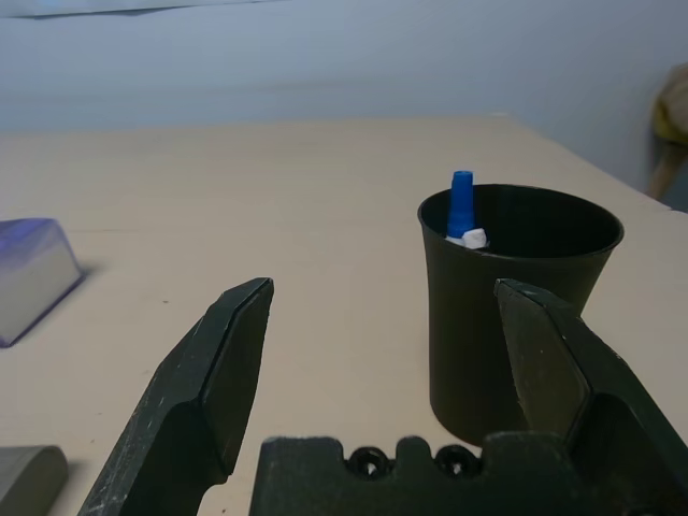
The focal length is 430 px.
From the lens, point (239, 45) is about 1266 mm away.
From the viewpoint of this photo, point (486, 278) is 159 mm away.
The blue-capped pen near (461, 208) appears at a camera distance of 201 mm.
The image puts the cup near (464, 333) at a depth of 178 mm.
Going straight from the cup near (464, 333) to the blue-capped pen near (461, 208) covers 60 mm.
Comparing point (570, 278) and point (261, 103), the smaller distance from the camera belongs to point (570, 278).
